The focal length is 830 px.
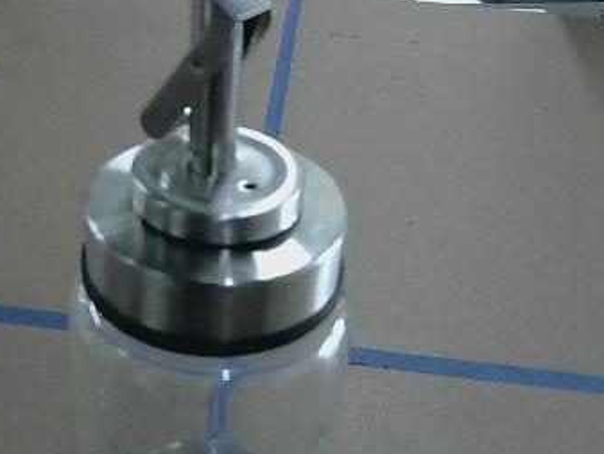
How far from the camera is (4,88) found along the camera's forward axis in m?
0.512

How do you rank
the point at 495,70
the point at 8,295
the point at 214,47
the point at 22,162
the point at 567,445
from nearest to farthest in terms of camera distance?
1. the point at 214,47
2. the point at 567,445
3. the point at 8,295
4. the point at 22,162
5. the point at 495,70

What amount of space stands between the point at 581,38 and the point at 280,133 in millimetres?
283

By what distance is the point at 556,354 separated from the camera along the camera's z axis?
376 millimetres

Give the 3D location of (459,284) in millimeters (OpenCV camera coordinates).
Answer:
(76, 28, 407)

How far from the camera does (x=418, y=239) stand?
1.415ft

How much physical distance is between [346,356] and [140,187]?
0.226 meters

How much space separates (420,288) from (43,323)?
176 mm

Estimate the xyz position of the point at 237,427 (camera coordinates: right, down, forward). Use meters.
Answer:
(-0.012, 0.039, 0.157)

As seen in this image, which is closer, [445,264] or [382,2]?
[445,264]

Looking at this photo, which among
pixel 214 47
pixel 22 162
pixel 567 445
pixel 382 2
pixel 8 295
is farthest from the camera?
pixel 382 2

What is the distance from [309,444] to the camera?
0.177 meters

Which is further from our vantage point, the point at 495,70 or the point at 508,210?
the point at 495,70

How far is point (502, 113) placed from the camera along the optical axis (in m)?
0.546

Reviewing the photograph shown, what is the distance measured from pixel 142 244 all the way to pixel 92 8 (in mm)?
521

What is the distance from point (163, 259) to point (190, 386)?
0.082 feet

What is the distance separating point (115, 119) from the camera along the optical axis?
0.497m

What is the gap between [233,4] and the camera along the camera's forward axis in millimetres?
132

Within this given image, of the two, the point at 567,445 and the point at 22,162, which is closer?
the point at 567,445

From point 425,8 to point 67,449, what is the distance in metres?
0.489

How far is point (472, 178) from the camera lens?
48.3 centimetres

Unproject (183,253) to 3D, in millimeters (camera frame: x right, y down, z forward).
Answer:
(-21, 5, 143)

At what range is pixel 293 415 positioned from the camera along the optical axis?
0.163m
